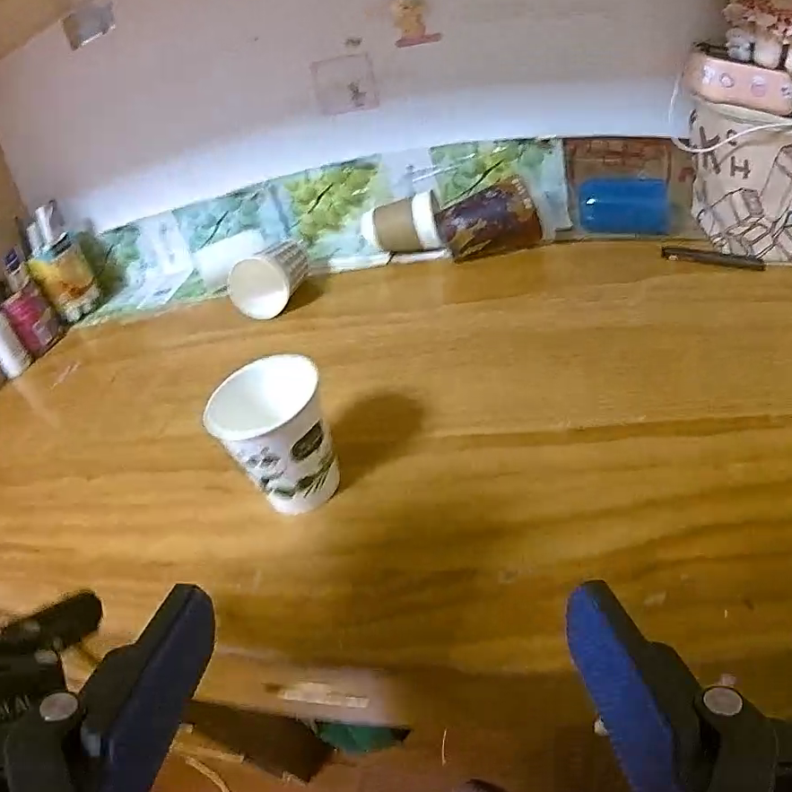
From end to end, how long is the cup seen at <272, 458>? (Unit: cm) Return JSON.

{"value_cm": 10.4}

